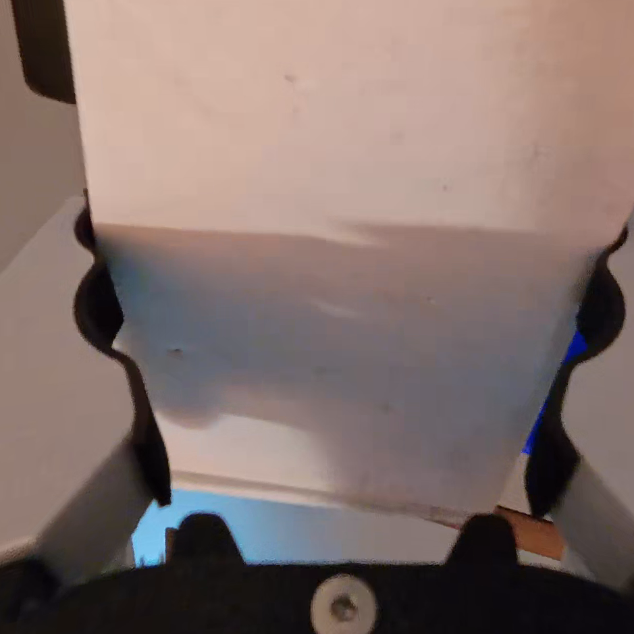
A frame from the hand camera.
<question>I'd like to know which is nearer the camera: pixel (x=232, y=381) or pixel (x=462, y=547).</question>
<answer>Pixel (x=462, y=547).</answer>
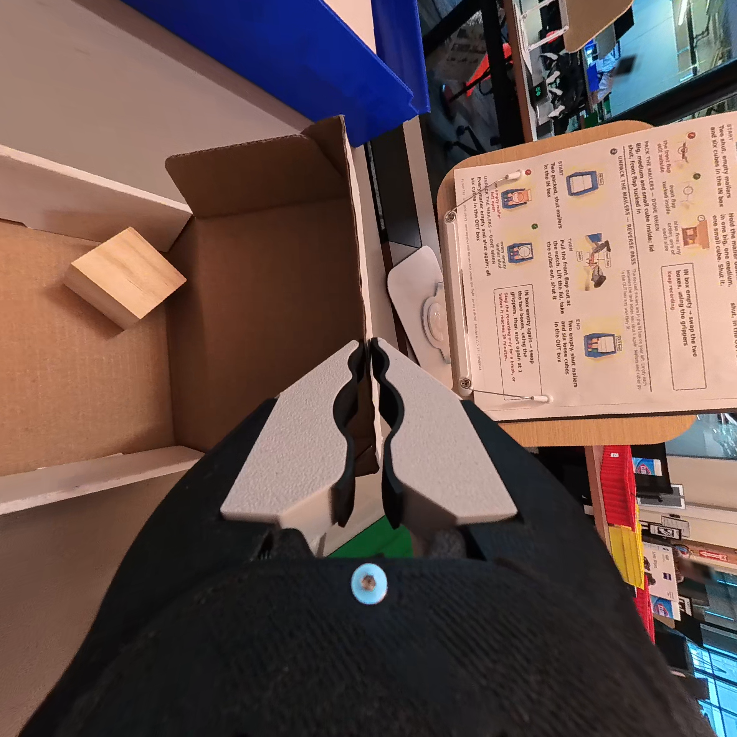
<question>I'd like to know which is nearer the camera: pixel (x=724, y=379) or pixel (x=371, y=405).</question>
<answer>Pixel (x=371, y=405).</answer>
